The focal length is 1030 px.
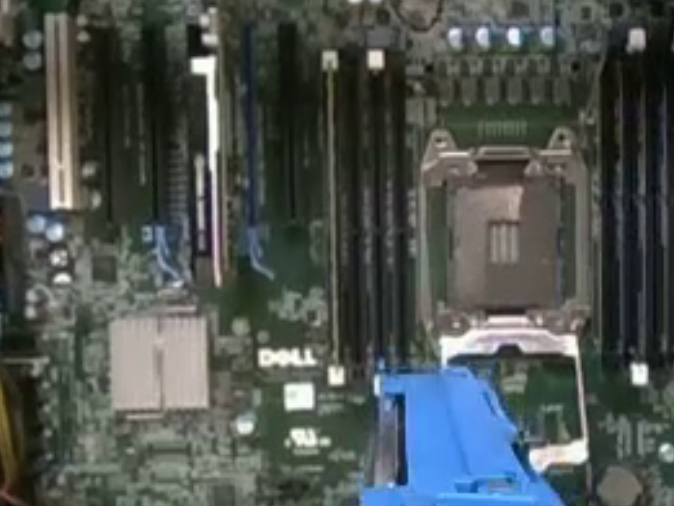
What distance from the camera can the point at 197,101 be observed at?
403 millimetres

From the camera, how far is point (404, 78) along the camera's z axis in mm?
464

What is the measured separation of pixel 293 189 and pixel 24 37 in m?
0.140

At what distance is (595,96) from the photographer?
0.466 m

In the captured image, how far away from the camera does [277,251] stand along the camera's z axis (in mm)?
469

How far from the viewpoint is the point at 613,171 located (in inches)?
18.36

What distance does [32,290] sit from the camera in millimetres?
462

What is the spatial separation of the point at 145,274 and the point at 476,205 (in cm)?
15.4

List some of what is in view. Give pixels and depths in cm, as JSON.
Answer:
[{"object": "green main board", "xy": [287, 262], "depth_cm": 46.8}]

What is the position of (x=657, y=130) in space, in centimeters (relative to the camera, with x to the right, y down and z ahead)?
(14.6, -5.6, 46.6)

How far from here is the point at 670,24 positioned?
0.462 meters

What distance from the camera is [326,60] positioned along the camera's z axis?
45.1 centimetres

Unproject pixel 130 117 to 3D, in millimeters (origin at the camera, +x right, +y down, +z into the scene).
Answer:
(-93, -61, 470)

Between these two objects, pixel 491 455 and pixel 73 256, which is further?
pixel 73 256

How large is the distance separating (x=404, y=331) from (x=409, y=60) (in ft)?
0.403

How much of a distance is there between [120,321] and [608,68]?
9.83 inches
